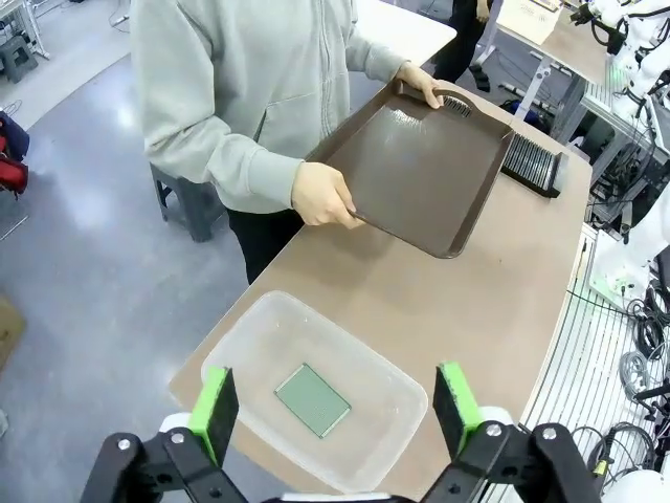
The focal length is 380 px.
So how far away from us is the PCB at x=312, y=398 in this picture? 642 mm
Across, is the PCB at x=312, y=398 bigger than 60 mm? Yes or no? yes
